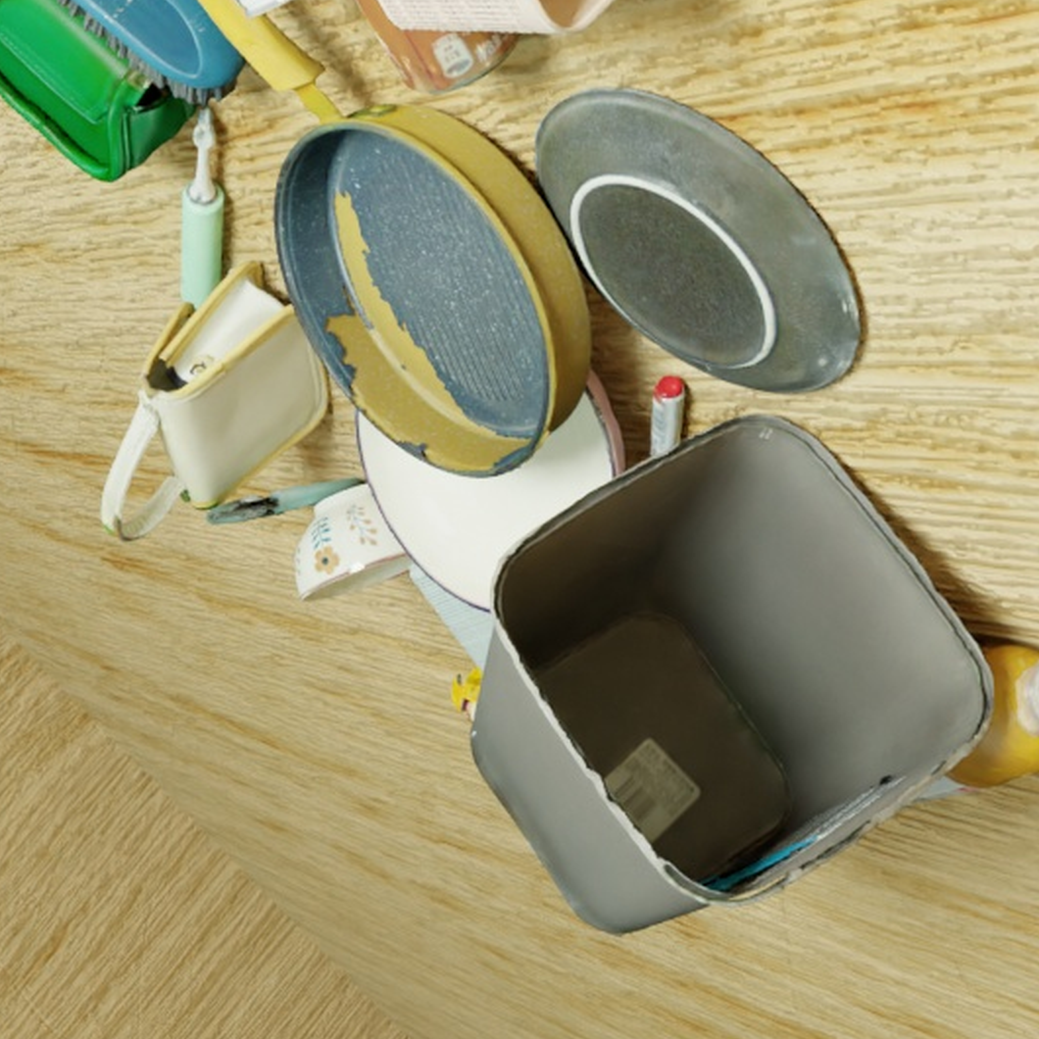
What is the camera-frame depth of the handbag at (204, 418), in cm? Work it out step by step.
Opposite edges: (99, 519), (312, 348)
Physical span across the view ≈ 17.7 cm
Span in pixels = √((312 − 99)² + (519 − 348)²) = 273 px
Focal length ≈ 1800 px
Distance from the camera = focal length × physical span ÷ span in pixels = 1800 × 17.7 ÷ 273 = 116.7 cm
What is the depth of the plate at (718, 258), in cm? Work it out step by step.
Opposite edges: (559, 102), (837, 380)
Physical span across the view ≈ 17.8 cm
Span in pixels = √((837 − 559)² + (380 − 102)²) = 393 px
Distance from the camera = focal length × physical span ÷ span in pixels = 1800 × 17.8 ÷ 393 = 81.5 cm
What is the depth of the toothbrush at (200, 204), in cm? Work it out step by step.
Opposite edges: (207, 103), (201, 303)
Physical span across the view ≈ 12.5 cm
Span in pixels = √((207 − 201)² + (303 − 103)²) = 200 px
Distance from the camera = focal length × physical span ÷ span in pixels = 1800 × 12.5 ÷ 200 = 112.5 cm
